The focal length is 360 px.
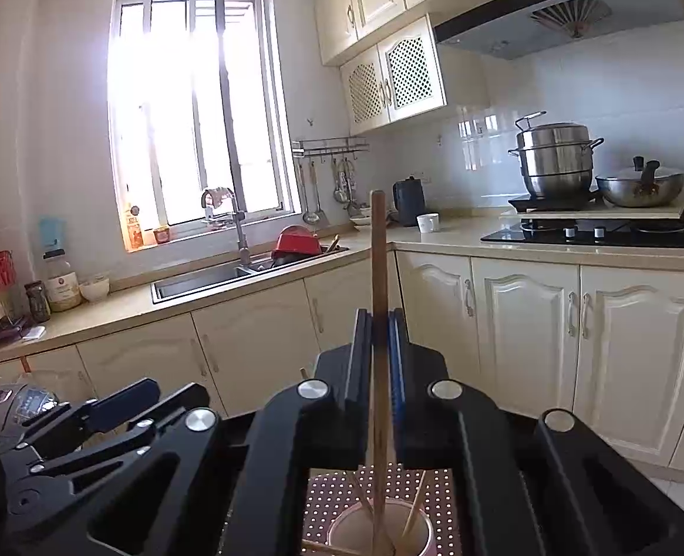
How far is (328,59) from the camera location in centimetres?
176.9

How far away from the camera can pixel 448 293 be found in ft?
4.38

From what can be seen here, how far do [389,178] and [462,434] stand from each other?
2191mm

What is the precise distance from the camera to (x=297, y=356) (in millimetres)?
1339

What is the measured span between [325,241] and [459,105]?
899 mm

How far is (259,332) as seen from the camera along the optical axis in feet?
4.09

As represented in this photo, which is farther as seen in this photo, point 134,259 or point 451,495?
point 134,259

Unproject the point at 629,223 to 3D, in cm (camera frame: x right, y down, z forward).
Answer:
(85.6, -13.5, 82.5)

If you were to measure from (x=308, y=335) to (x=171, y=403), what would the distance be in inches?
47.20

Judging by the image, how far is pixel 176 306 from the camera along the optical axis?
1.08 metres

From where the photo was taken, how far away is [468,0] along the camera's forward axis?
3.557 feet

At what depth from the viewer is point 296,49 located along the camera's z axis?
1.73 metres

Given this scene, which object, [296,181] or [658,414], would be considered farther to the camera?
[296,181]

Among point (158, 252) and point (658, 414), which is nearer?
point (658, 414)

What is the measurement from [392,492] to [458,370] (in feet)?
3.67

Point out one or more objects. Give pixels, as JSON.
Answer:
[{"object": "wooden utensil", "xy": [377, 278]}]

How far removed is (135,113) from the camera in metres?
1.44

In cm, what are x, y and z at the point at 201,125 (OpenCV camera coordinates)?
(-74.4, -75.3, 165.1)
